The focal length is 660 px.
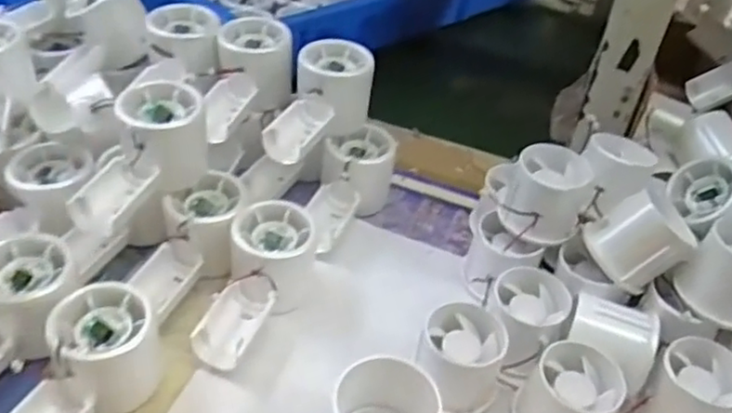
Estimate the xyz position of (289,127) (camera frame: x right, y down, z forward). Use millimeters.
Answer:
(-60, -62, 521)

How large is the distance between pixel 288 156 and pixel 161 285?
12.8cm

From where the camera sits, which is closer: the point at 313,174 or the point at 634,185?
the point at 634,185

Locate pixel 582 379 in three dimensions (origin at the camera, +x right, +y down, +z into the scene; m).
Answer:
(0.131, 0.105, 0.399)

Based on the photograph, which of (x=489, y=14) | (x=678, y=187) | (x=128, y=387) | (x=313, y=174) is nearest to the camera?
(x=128, y=387)

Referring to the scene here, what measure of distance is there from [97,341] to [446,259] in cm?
25.9

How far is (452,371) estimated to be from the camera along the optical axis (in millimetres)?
400

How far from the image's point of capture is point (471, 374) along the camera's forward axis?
402mm

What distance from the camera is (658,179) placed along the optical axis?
0.53 meters

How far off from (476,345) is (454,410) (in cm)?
4.5

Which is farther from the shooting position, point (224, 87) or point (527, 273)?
point (224, 87)

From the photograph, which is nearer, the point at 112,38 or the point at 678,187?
the point at 678,187

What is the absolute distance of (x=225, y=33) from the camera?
54.0cm

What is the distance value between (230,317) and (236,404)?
0.06 metres

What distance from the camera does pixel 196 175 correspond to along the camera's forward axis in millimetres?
476

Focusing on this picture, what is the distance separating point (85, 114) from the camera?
1.644 ft

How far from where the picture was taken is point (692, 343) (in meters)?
0.43

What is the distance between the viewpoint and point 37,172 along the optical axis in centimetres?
47.7

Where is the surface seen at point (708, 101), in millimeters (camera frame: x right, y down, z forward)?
(338, -103, 653)

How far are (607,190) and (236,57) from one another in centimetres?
30.3

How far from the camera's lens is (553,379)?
1.305ft

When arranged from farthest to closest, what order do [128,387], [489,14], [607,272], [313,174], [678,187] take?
[489,14] > [313,174] > [678,187] > [607,272] > [128,387]

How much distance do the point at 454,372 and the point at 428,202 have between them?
205 mm
